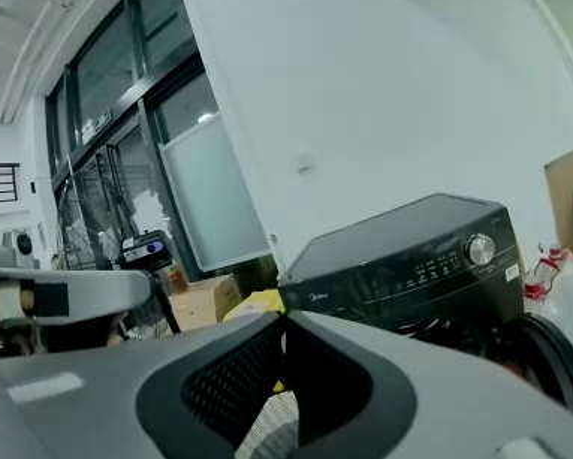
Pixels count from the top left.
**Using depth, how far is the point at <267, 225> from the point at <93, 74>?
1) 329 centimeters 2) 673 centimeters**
1) 329 centimeters

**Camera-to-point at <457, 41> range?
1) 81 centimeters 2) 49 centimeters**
1) 81 centimeters

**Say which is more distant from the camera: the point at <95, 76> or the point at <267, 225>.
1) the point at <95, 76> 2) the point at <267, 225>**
1) the point at <95, 76>

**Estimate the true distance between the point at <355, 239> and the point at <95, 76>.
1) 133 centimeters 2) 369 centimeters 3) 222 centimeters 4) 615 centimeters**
2) 369 centimeters

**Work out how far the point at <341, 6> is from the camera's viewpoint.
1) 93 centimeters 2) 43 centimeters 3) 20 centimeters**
1) 93 centimeters

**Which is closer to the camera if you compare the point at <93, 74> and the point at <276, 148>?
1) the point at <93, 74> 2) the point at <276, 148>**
2) the point at <276, 148>

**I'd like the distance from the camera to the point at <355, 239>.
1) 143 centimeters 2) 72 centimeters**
2) 72 centimeters

